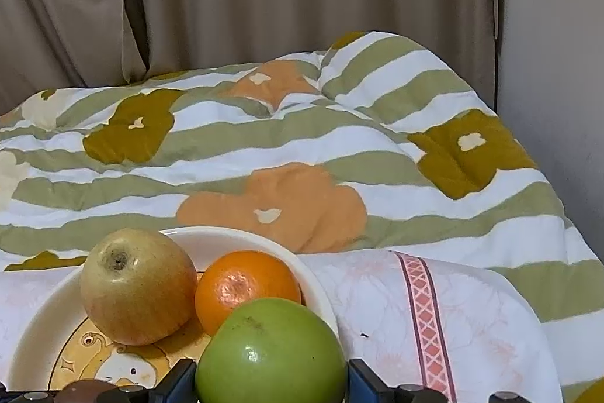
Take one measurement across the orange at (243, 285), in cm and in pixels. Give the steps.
Physical size: about 5.7 cm
Endpoints: (195, 303), (290, 269)
Size in the image = sqrt((290 - 195)^2 + (303 - 269)^2) = 101 px
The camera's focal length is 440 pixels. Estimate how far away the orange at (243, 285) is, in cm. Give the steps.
Depth = focal length * physical size / size in the image = 440 * 5.7 / 101 = 24.8 cm
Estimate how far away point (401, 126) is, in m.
0.81
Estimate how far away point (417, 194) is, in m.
0.61
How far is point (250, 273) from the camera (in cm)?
23.5
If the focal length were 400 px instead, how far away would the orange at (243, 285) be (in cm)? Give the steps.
Depth = focal length * physical size / size in the image = 400 * 5.7 / 101 = 22.6 cm
